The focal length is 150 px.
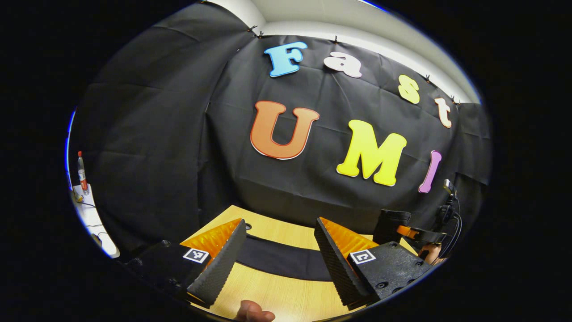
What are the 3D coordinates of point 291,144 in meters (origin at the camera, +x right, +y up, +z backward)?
(0.027, 0.101, -0.664)

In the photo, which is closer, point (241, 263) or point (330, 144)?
point (241, 263)

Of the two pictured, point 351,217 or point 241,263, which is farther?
point 351,217

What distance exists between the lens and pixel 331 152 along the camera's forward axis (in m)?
0.639

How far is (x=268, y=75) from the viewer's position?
26.00 inches

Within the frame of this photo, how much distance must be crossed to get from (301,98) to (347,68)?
0.377 m

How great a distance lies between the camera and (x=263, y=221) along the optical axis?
0.646 m

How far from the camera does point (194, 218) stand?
2.405ft

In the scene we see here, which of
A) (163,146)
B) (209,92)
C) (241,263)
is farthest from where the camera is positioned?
(209,92)

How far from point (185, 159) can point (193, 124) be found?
214mm

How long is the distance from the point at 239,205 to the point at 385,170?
0.831 metres

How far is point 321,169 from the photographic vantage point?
64.5 cm

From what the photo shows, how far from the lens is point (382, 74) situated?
555 millimetres

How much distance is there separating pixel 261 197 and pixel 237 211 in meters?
0.157

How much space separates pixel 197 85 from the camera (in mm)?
531

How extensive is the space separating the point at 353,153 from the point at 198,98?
33.28 inches

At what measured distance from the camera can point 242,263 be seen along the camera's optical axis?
13.68 inches

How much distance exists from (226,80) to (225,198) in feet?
2.554

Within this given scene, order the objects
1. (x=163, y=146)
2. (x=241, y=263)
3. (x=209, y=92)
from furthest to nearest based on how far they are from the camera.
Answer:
(x=209, y=92) > (x=163, y=146) > (x=241, y=263)

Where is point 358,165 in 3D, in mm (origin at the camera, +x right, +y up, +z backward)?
(348, -11, -621)

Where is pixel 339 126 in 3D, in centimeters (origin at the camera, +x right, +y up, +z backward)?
(25.8, 20.0, -62.8)

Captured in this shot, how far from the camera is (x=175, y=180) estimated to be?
23.30 inches
